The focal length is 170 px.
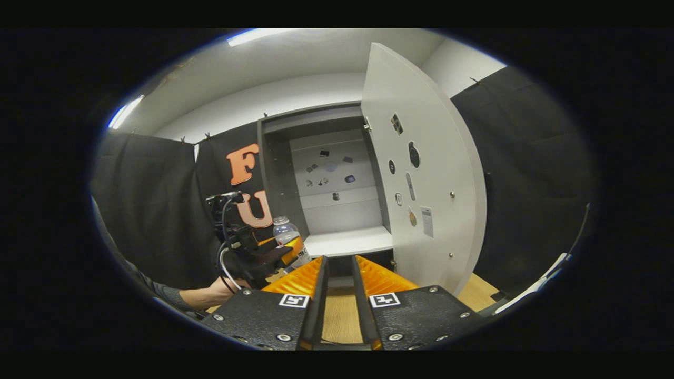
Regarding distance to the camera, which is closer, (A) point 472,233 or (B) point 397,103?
(A) point 472,233

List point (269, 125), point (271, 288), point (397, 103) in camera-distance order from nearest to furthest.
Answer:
point (271, 288) → point (397, 103) → point (269, 125)

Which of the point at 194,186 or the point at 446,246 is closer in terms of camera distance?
the point at 446,246

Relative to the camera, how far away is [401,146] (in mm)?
281

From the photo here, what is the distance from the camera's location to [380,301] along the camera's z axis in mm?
67

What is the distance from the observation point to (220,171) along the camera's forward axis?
3.456 ft

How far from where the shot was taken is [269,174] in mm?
545

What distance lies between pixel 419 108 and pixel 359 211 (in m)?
0.748

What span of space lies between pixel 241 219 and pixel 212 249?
358 millimetres

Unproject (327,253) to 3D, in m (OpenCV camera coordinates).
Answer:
(-0.042, 0.266, 0.616)

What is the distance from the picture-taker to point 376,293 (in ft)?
0.275

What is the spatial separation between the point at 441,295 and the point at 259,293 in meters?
0.101

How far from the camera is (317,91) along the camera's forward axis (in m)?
1.350

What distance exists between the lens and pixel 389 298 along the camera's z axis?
2.67 inches

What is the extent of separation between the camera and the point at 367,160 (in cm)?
86.4

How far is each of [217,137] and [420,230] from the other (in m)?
1.521

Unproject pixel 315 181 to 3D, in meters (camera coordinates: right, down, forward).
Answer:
(-0.118, -0.071, 0.878)

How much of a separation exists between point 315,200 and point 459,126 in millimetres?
815

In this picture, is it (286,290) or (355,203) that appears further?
(355,203)

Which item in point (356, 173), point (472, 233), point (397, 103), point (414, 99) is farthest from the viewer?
point (356, 173)

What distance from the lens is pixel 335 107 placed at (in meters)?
0.530

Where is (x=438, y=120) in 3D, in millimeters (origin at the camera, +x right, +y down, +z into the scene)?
(108, -89, 140)

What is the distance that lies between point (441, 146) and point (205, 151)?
4.978 feet
